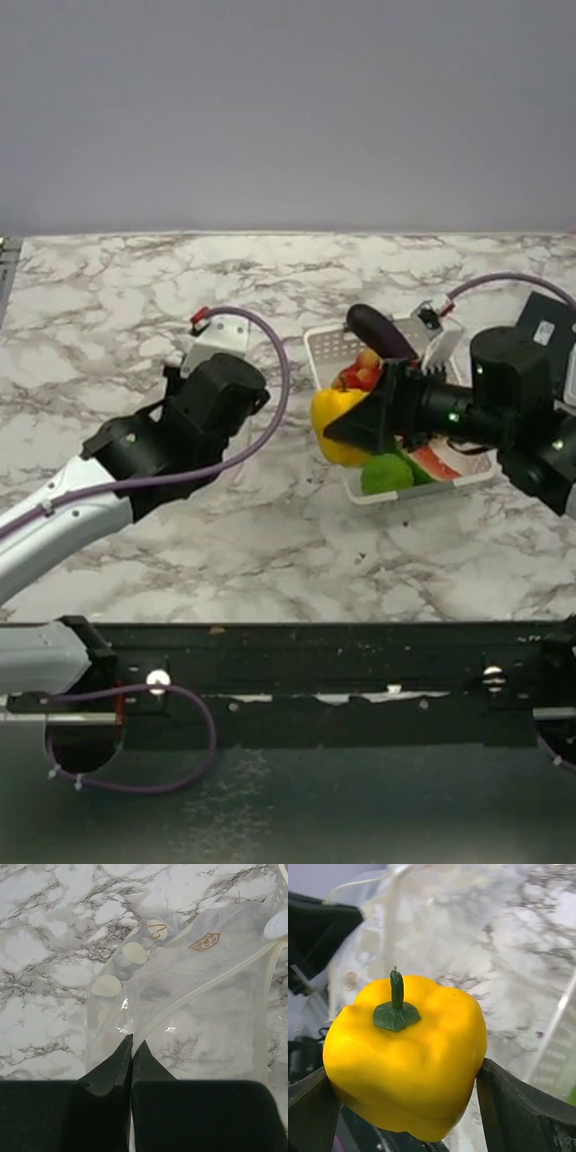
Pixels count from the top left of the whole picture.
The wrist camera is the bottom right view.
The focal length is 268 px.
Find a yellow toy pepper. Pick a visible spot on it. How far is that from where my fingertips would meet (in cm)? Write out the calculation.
Where the fingertips would meet: pixel (414, 1064), depth ≈ 14.9 cm
Yellow toy pepper: pixel (409, 1054), depth ≈ 10.0 cm
Forward = object depth - fingertip depth = 10.0 - 14.9 = -4.9 cm
Right of the fingertips ≈ 0.0 cm
Down from the fingertips ≈ -1.0 cm
Straight-line distance = √(forward² + right² + down²) = √((-4.9)² + 0.0² + (-1.0)²) = 5.0 cm
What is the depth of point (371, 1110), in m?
0.116
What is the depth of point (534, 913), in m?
0.365
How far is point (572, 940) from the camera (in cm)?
32.6
